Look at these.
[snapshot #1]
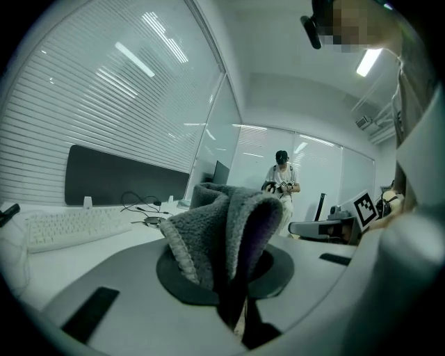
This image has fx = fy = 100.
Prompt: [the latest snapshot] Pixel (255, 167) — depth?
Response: 2.06 metres

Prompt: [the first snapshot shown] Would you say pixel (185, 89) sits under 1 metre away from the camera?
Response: yep

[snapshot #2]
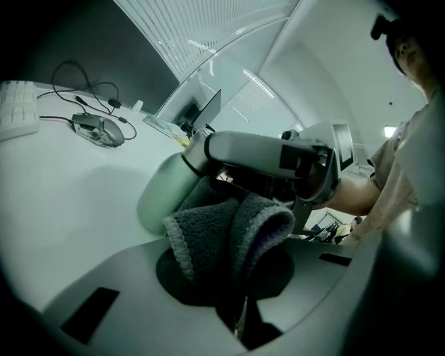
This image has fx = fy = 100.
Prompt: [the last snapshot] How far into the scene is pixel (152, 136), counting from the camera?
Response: 0.33 metres

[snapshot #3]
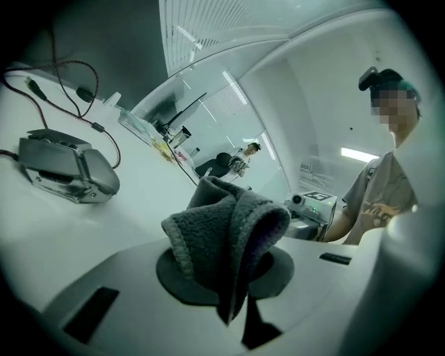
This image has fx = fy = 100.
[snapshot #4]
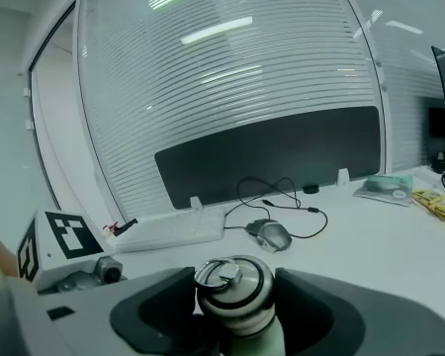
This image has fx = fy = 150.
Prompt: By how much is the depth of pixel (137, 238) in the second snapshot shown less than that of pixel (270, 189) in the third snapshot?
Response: 2.76 metres

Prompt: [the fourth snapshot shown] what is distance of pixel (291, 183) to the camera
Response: 0.48 metres

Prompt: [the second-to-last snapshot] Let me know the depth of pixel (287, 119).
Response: 2.17 metres

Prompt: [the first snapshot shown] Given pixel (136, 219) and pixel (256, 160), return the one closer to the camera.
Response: pixel (136, 219)

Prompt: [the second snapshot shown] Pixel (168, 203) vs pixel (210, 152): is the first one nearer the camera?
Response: nope

